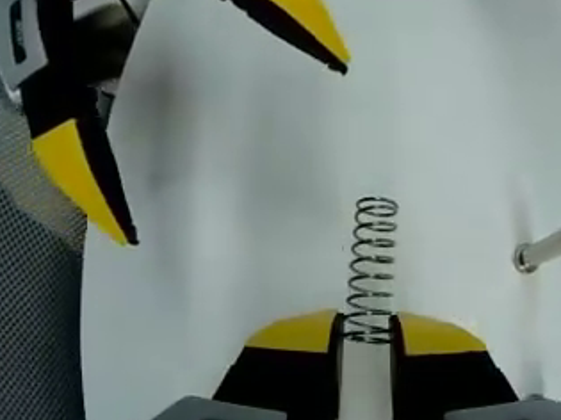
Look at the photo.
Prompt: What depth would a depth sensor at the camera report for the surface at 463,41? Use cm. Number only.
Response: 22.4

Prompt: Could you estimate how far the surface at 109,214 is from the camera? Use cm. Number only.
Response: 12.4

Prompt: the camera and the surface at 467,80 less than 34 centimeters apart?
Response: Yes

